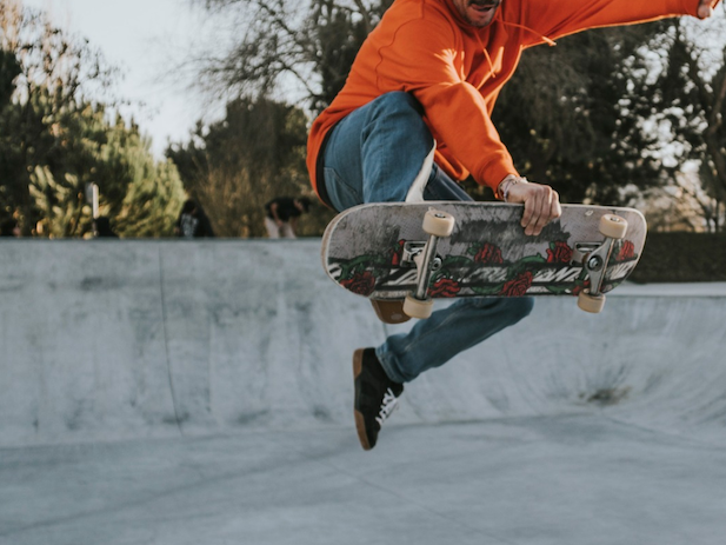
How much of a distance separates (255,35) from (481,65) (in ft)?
61.1

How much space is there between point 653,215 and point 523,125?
16918 millimetres

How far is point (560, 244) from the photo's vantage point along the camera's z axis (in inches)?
130

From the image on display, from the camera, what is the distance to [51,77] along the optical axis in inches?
1142

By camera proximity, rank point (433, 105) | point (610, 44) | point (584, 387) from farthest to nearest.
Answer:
point (610, 44) > point (584, 387) > point (433, 105)

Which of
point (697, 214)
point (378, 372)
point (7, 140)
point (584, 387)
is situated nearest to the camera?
point (378, 372)

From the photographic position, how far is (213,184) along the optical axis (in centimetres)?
2531

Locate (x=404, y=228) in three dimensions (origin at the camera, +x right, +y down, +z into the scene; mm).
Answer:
(131, -136, 3141)

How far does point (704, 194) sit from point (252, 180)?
2690 centimetres

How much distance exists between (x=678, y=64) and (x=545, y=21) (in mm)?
21804

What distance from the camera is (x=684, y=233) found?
2563 cm

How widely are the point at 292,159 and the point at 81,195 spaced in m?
10.2

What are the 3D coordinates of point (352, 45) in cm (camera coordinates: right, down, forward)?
(-20, -479, 2129)

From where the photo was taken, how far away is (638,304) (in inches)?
440

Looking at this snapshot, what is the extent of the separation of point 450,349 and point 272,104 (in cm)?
1872

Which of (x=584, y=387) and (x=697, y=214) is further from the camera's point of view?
(x=697, y=214)

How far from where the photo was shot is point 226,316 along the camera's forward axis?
1000 cm

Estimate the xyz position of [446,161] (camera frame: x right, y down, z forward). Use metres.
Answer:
(0.30, -0.40, 3.63)

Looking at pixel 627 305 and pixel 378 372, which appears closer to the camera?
pixel 378 372

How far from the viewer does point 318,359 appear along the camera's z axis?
33.3 ft

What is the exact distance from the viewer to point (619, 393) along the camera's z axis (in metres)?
10.2

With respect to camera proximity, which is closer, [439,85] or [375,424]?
[439,85]

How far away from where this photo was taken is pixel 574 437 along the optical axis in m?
8.69
